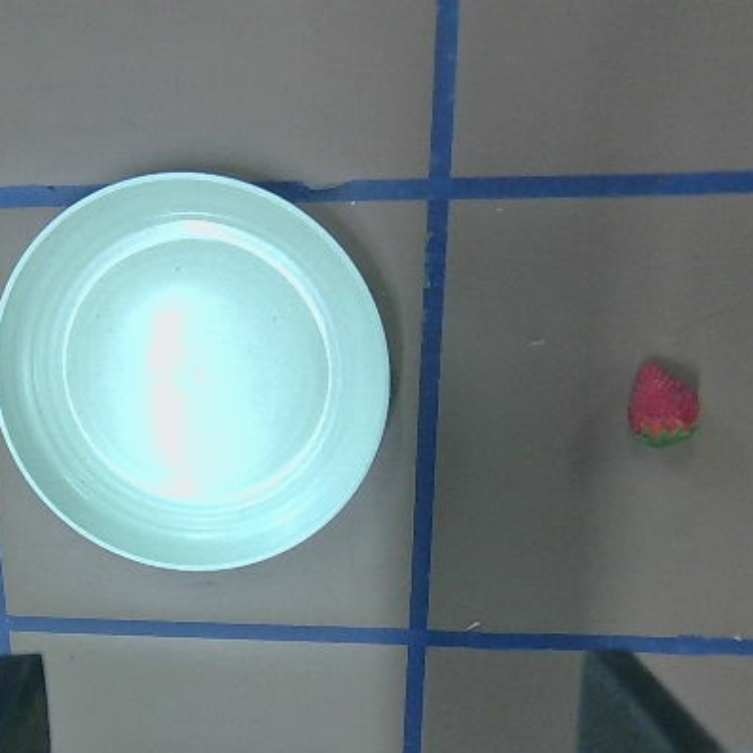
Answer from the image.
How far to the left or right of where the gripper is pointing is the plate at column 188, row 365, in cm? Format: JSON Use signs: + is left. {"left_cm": 5}
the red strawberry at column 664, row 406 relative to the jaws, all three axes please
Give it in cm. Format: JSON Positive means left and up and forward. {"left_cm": -18, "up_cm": 1, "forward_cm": 26}
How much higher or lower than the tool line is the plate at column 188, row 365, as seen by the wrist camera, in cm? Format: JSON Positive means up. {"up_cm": 2}
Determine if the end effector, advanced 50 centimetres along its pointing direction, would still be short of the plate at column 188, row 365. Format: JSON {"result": false}
